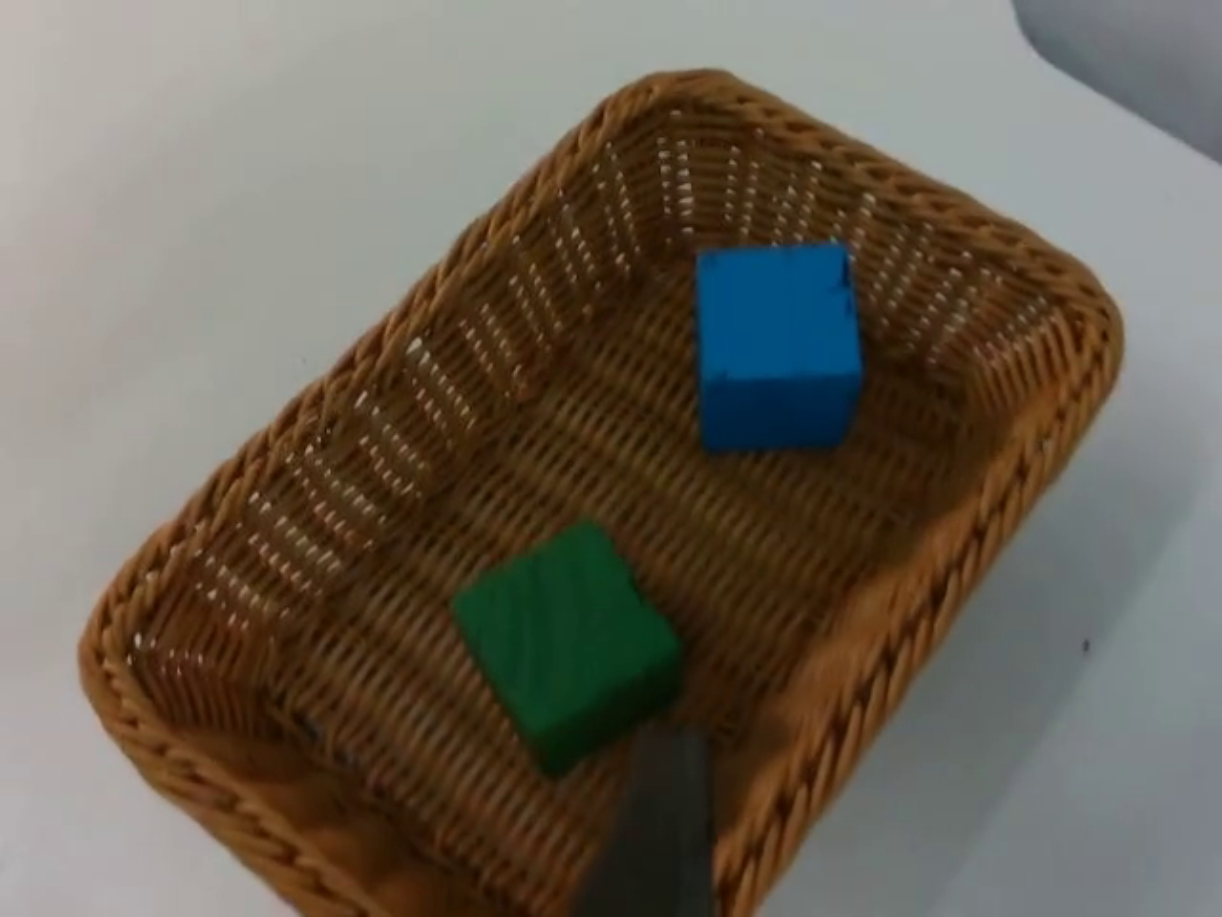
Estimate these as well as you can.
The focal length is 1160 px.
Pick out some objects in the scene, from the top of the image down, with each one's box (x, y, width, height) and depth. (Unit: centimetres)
1. brown wicker basket: [80, 71, 1043, 846], 37.5 cm
2. blue cube: [697, 245, 166, 206], 36.4 cm
3. green wooden block: [453, 522, 229, 254], 32.3 cm

